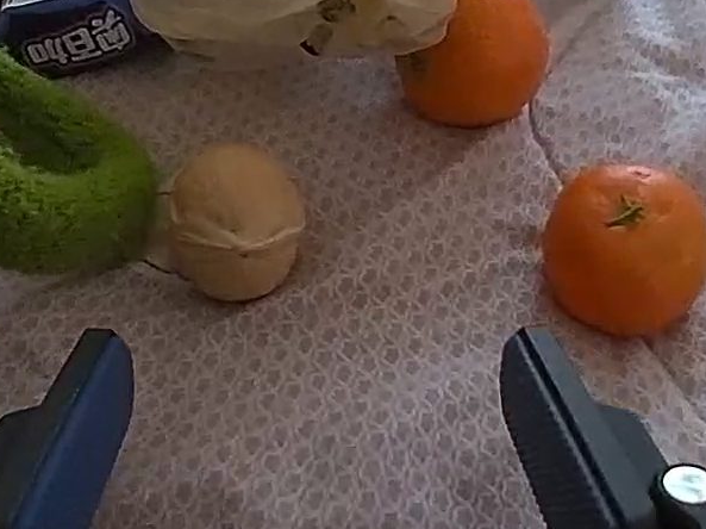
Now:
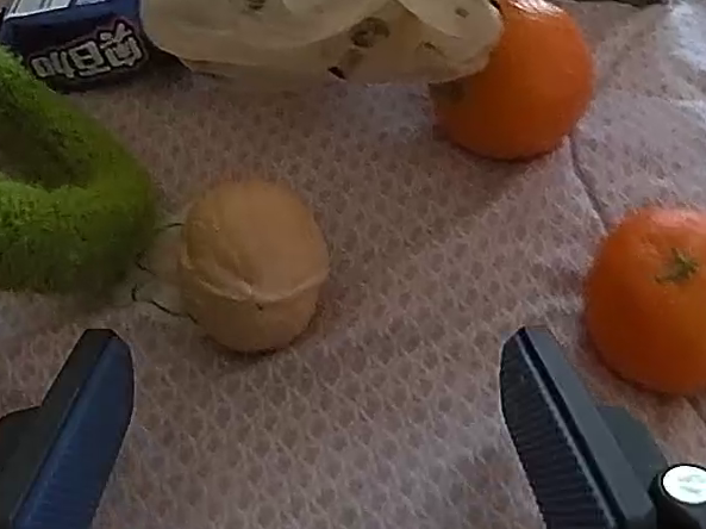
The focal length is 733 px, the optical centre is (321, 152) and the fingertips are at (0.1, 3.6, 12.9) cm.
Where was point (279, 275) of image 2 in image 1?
[261, 226]
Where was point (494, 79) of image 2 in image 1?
[453, 50]
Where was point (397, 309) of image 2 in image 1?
[369, 261]
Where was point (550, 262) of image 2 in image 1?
[511, 219]
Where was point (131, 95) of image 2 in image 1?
[121, 78]
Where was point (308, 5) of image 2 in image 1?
out of view
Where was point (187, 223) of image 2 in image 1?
[176, 187]
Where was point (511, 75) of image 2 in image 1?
[469, 47]
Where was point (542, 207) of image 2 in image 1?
[502, 170]
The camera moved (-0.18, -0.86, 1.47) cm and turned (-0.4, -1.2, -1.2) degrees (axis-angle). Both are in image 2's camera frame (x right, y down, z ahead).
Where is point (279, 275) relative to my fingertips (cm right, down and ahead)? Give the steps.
Same point in image 1: (261, 226)
Lens distortion: small
Corrected for the turn = (261, 226) rotated by (0.4, 1.2, 1.2) degrees = (275, 220)
Parallax in y = 220 − 275 = -55 px
Pixels from centre = 220 − 152 = 68 px
Depth = (focal length × move down − pixels from centre × move ahead) / parallax = (733 × (-0.86) − 68 × 1.47) / (-55) = (-630.38 − 99.96) / (-55) = -730.34 / (-55) = 13.3 cm
Right of the camera = (x − centre x) × depth / focal length = (279 − 321) × 13.3 / 733 = -0.8 cm
Down from the camera = (y − centre y) × depth / focal length = (275 − 152) × 13.3 / 733 = 2.2 cm
Offset = (right, down, depth) − fingertips = (-0.8, 2.2, 13.3) − (0.1, 3.6, 12.9) = (-0.9, -1.4, 0.4) cm
Would closing now pinch that exact spot? maybe
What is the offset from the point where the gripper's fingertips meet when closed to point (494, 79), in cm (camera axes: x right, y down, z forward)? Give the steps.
Same point in image 1: (453, 50)
Lens distortion: small
Corrected for the turn = (453, 50) rotated by (0.4, 1.2, 1.2) degrees = (471, 47)
Parallax in y = 47 − 79 = -32 px
Pixels from centre = 47 − 152 = -105 px
Depth = (focal length × move down − pixels from centre × move ahead) / parallax = (733 × (-0.86) − (-105) × 1.47) / (-32) = (-630.38 − (-154.35)) / (-32) = -476.03 / (-32) = 14.9 cm
Right of the camera = (x − centre x) × depth / focal length = (494 − 321) × 14.9 / 733 = 3.5 cm
Down from the camera = (y − centre y) × depth / focal length = (79 − 152) × 14.9 / 733 = -1.5 cm
Offset = (right, down, depth) − fingertips = (3.5, -1.5, 14.9) − (0.1, 3.6, 12.9) = (3.4, -5.1, 2.0) cm
Would closing now pinch that exact spot? no
